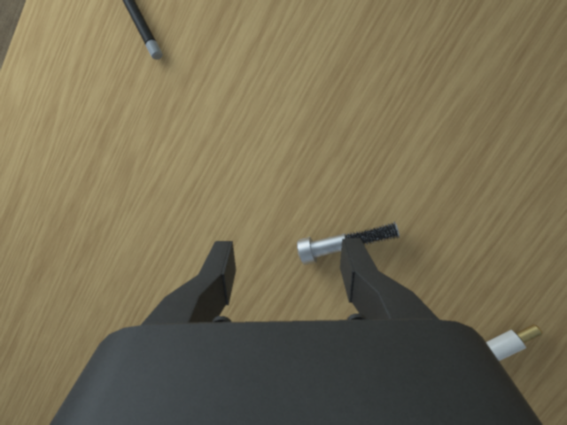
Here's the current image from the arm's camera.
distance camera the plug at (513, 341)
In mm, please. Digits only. 156
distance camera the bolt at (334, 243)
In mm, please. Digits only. 173
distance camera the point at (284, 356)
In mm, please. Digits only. 63
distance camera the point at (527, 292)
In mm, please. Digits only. 162
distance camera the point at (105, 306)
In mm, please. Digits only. 230
